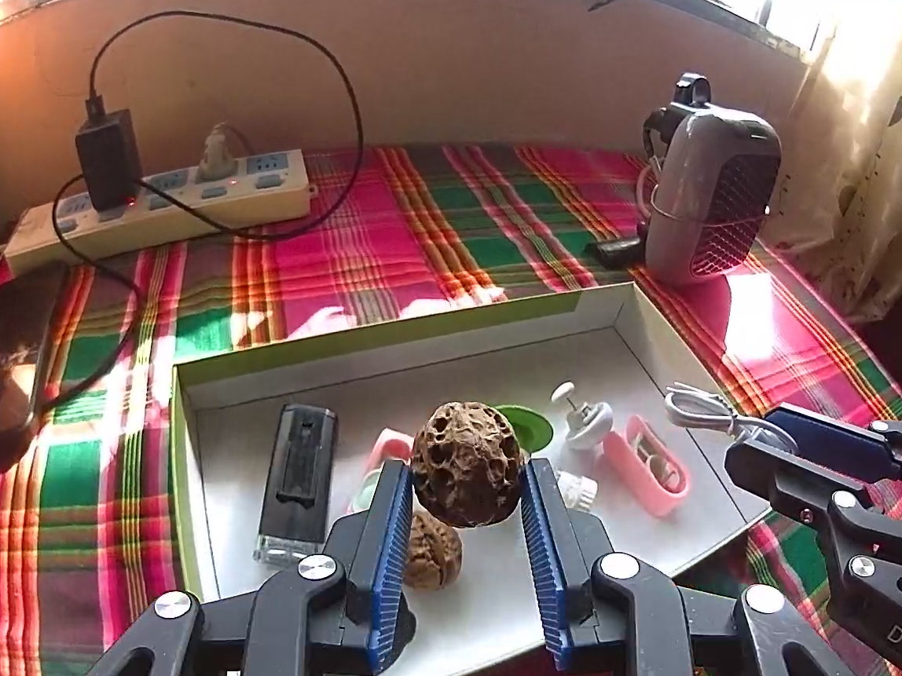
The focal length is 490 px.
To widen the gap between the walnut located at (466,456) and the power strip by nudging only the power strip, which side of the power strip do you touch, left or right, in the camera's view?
right

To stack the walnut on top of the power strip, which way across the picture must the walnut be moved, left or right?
left

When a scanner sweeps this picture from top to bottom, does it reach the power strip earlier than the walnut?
yes

